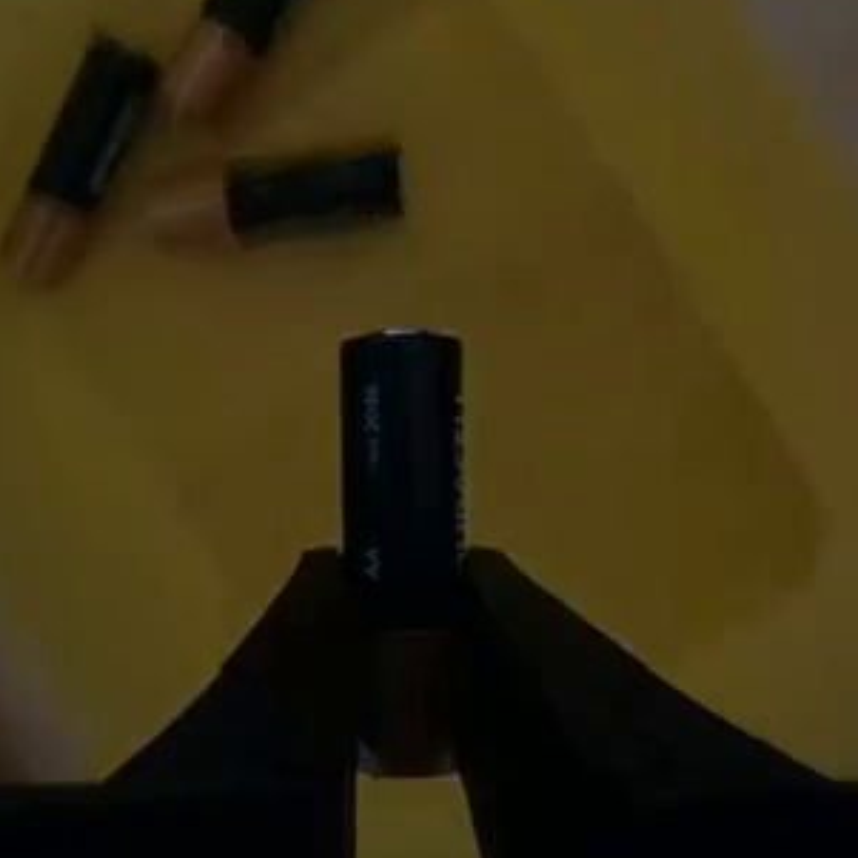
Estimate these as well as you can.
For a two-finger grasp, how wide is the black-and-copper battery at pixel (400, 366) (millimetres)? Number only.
12
